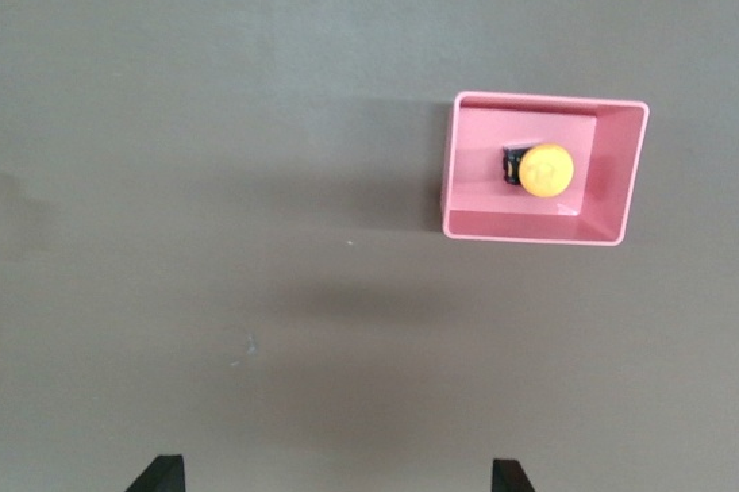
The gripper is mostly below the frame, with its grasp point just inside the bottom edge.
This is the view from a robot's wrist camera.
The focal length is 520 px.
Question: What lateral correction lines the TCP up with the pink bin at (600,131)? Answer in a sentence.
Answer: It's 20.3 cm to the right.

Question: How should the jaws travel relative to themselves to get to the yellow button? Answer in a sentence.
Answer: Head 13.6 cm to the right, 11.6 cm up and 22.9 cm forward.

Question: Up-down offset from the TCP line to the pink bin, per the wrist camera? Tell me briefly.
Answer: Just 15.4 cm up.

Question: Along the line the hand is pointing, how far ahead of the fingertips does the pink bin lie? Answer in a sentence.
Answer: I'd say 29.7 cm.

